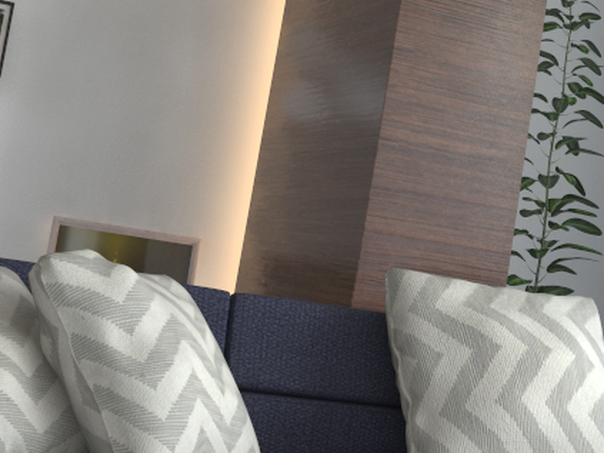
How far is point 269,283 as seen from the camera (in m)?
4.04

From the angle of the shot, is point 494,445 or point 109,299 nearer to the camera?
point 109,299

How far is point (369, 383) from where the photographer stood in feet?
7.68

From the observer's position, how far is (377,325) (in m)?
2.37

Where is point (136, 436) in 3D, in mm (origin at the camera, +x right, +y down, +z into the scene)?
(-223, 283, 1797)

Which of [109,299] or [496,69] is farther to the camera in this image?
[496,69]

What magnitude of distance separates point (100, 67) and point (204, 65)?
1.18ft

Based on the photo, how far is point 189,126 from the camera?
442 cm

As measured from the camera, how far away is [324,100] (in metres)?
3.84

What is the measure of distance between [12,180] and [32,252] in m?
0.24

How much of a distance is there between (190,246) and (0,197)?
649 mm

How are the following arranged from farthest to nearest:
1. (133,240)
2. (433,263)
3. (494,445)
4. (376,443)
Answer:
(133,240) → (433,263) → (376,443) → (494,445)

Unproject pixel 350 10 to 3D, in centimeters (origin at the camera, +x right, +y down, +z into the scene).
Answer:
(14, -65, 376)

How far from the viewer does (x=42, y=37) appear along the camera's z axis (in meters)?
4.24

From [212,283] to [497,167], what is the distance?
1323mm

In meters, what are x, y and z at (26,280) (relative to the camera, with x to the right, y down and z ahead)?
(-0.45, 0.09, 2.16)

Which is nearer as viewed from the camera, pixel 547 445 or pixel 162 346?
pixel 162 346

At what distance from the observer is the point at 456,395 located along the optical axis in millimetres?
2159

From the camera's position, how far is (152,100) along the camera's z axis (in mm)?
4371

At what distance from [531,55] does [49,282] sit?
80.6 inches

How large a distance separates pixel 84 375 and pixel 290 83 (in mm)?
2452

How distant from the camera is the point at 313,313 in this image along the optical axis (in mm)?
2331

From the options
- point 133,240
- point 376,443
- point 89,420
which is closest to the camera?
point 89,420
